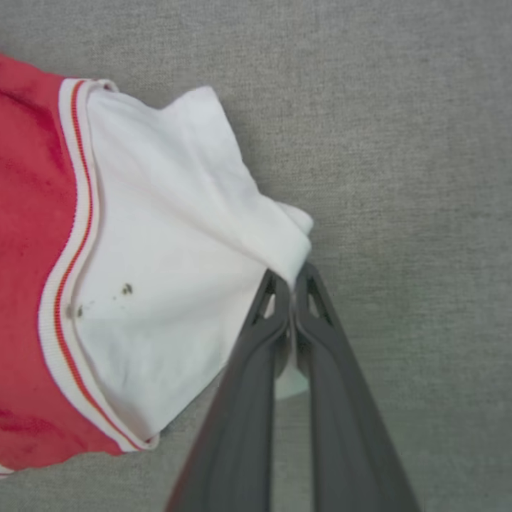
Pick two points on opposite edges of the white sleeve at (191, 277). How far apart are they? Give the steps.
Actual size ≈ 13.2 cm
Edges: (182, 409), (205, 87)
Size in pixels = √((205 - 182)² + (409 - 87)²) = 323 px
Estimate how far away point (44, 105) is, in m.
0.153
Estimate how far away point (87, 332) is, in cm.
13.0
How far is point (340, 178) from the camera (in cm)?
14.8
